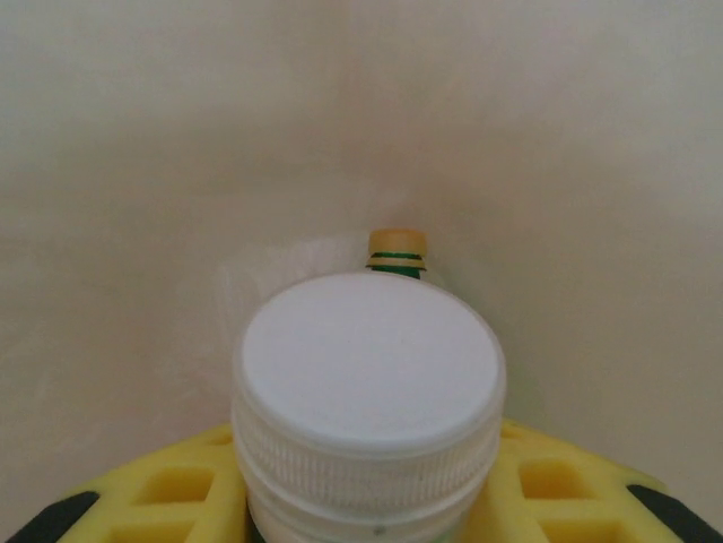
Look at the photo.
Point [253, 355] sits 62 mm from the camera.
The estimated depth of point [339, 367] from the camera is 62 mm.
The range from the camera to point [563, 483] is 70 mm.
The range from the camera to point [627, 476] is 66 mm.
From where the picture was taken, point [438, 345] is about 66 mm away.
